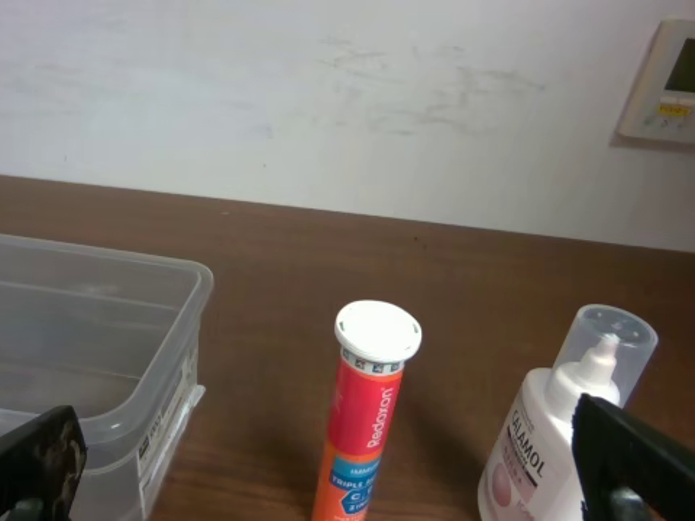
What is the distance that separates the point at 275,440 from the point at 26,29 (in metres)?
0.554

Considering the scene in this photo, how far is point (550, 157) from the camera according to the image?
59.6cm

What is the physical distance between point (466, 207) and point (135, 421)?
0.524 m

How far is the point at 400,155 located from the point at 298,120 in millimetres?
133

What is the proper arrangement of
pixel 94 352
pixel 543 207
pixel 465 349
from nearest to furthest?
pixel 94 352
pixel 465 349
pixel 543 207

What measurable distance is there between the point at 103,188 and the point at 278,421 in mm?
448

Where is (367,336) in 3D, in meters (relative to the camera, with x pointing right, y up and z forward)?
(0.007, -0.029, 0.180)

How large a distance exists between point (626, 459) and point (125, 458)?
18.5 cm

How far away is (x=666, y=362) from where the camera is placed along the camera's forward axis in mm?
439

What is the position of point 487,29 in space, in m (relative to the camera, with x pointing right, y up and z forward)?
(0.152, 0.253, 0.525)

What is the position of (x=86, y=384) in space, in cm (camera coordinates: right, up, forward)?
(-18.1, -8.6, 31.0)

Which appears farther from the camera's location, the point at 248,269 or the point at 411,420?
the point at 248,269

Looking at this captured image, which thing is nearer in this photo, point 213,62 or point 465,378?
point 465,378

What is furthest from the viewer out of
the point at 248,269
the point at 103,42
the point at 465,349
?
the point at 103,42

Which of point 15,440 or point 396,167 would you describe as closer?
point 15,440

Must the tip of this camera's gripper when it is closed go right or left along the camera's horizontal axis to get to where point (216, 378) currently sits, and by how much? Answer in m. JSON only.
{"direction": "left", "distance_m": 0.088}

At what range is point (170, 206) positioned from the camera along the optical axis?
1.903 ft

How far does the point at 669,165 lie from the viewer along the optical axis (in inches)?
23.60

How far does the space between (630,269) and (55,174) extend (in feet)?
2.457

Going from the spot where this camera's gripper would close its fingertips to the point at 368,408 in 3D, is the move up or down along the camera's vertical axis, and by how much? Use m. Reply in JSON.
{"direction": "down", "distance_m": 0.026}

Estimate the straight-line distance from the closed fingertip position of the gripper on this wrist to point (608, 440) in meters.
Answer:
0.053

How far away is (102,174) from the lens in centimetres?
60.3

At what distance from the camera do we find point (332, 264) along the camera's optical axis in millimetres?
506

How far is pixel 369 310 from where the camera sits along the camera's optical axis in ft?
0.636

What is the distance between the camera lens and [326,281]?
47.5 cm

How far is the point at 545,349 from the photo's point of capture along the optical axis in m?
0.428

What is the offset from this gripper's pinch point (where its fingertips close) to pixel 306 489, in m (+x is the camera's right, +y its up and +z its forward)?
(-0.016, -0.099, 0.176)
